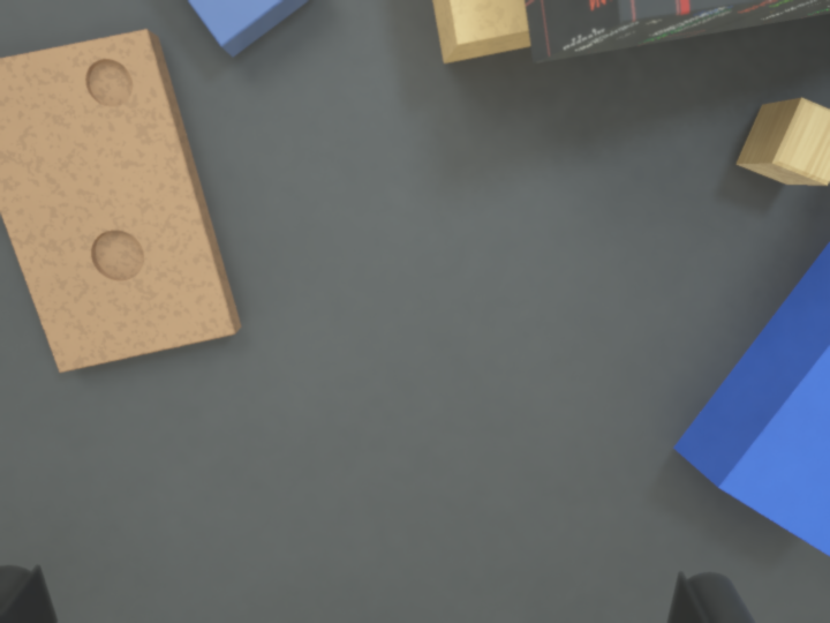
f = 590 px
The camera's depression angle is 76 deg.
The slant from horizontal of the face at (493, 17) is 0 deg.
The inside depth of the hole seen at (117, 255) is 0.4 centimetres.
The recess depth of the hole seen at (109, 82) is 0.3 centimetres.
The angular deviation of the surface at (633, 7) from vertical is 77 deg.
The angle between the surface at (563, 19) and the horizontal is 77 deg.
